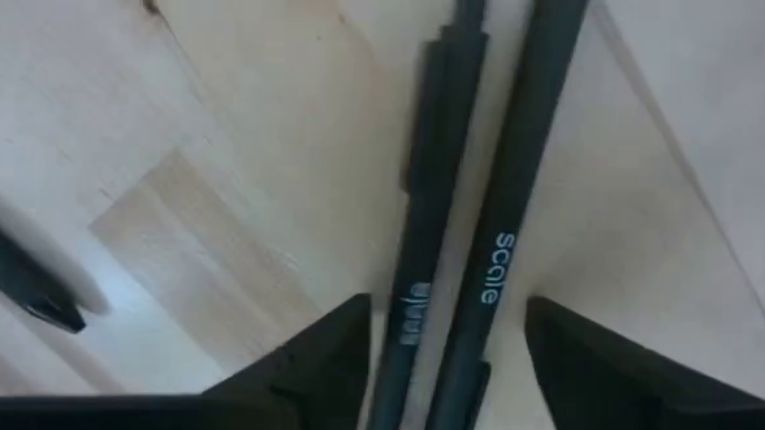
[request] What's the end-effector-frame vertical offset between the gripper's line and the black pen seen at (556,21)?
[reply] up by 0.066 m
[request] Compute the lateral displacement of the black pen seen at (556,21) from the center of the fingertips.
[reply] right by 0.018 m
